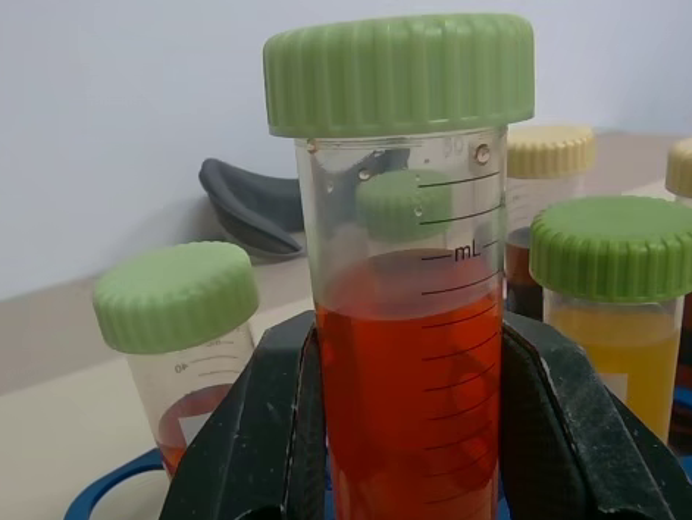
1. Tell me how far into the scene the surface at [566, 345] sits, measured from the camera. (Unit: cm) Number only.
8.5
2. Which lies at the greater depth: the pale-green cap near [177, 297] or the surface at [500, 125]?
pale-green cap near [177, 297]
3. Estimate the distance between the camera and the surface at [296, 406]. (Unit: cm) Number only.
7.0
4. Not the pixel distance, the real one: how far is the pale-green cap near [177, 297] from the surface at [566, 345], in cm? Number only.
7.9
